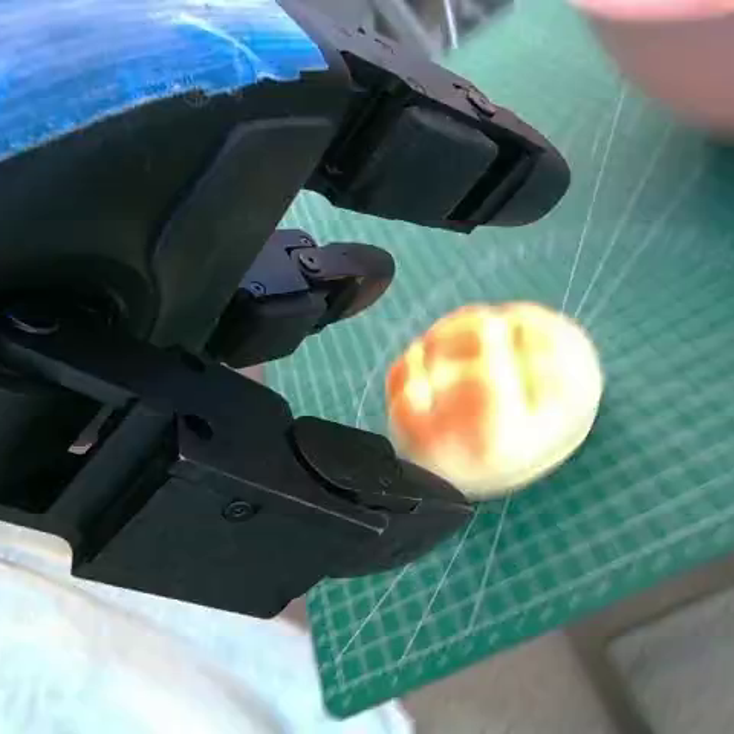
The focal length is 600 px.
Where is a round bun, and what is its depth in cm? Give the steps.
Pixel: (496, 398)
Edge pixels: (434, 324), (556, 467)
Size in pixels = √((556 − 434)² + (467 − 324)²) = 188 px
Physical size ≈ 6.8 cm
Distance from the camera = focal length × physical size ÷ size in pixels = 600 × 6.8 ÷ 188 = 21.7 cm
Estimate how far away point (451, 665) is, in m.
0.20
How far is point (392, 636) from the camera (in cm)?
21.8
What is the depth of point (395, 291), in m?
0.33
